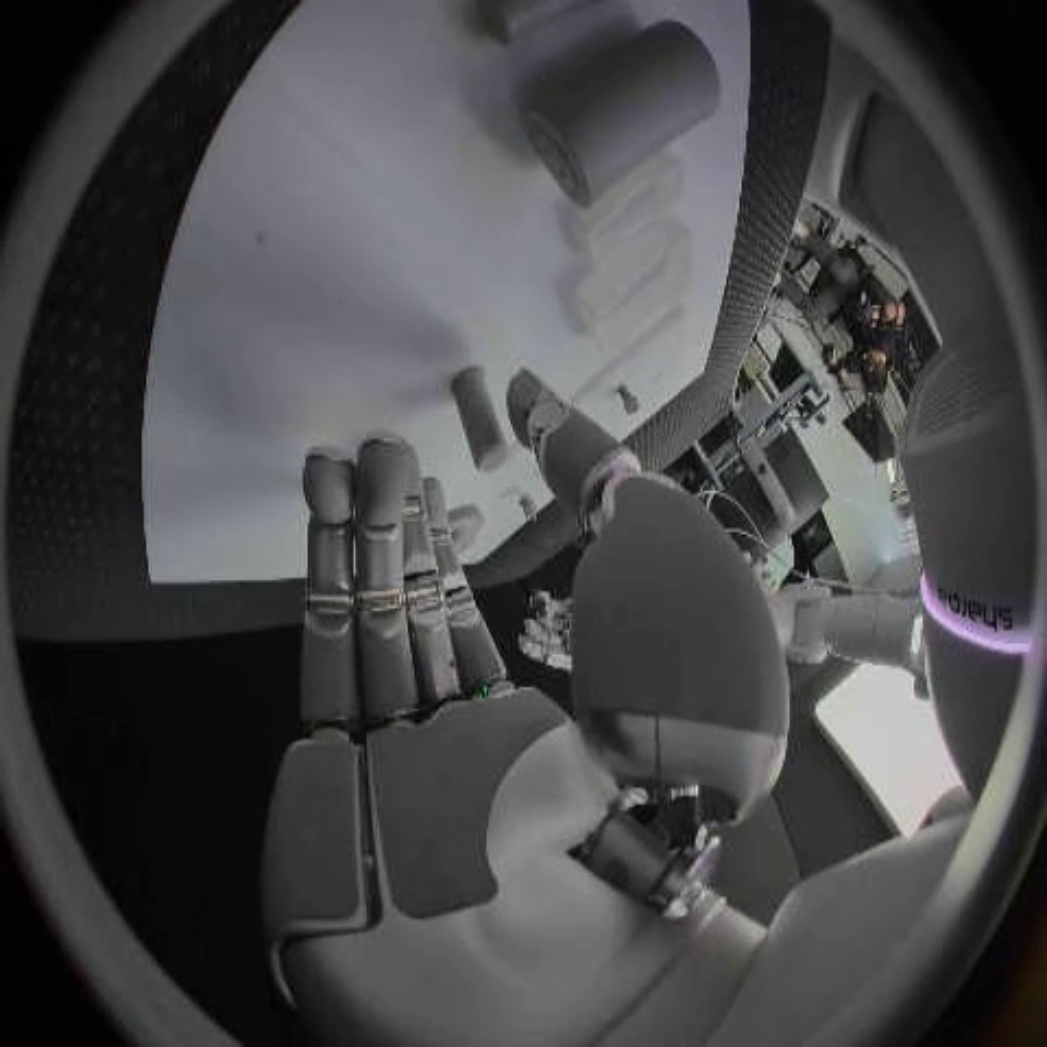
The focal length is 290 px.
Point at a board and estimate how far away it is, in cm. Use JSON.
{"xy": [330, 262], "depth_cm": 6.7}
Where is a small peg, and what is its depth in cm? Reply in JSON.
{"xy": [480, 417], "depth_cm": 11.9}
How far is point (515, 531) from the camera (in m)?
0.409
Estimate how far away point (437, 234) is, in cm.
8.1
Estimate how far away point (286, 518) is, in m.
0.144
